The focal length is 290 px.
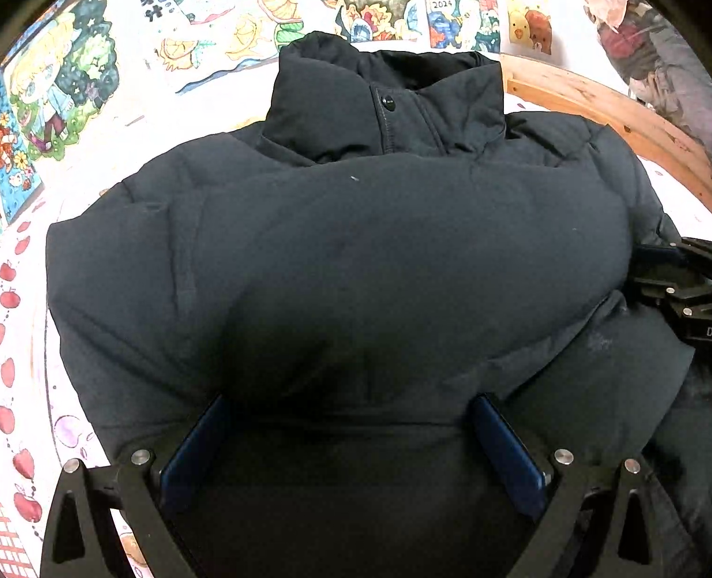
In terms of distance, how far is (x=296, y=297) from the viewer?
0.094 meters

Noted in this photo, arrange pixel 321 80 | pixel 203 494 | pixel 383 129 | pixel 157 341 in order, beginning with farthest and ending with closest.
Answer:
1. pixel 383 129
2. pixel 321 80
3. pixel 157 341
4. pixel 203 494

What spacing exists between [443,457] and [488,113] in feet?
0.948

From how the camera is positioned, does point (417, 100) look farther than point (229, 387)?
Yes

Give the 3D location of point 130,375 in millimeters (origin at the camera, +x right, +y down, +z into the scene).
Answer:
(-89, 32, 84)

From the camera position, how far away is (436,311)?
9.3 cm

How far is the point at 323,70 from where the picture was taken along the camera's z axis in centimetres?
16.0

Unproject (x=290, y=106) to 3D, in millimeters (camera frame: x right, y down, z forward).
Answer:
(-44, -127, 166)

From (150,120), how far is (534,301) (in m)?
0.581

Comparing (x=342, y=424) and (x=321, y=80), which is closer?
(x=342, y=424)

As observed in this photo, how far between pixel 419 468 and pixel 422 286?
62mm

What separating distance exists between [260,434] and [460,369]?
0.075 metres

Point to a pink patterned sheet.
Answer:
[18, 362]

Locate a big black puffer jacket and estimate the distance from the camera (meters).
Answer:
(403, 246), 0.098 meters

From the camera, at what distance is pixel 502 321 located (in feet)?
0.305

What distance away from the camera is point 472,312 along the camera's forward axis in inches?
3.66

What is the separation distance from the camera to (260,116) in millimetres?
410

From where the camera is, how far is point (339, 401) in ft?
0.302

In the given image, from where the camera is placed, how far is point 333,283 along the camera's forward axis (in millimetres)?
95
